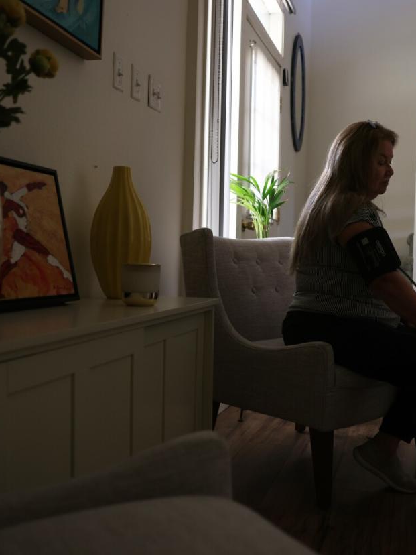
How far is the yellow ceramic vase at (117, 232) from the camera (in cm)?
156.3
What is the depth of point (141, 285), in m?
1.358
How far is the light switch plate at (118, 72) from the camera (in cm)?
182.2
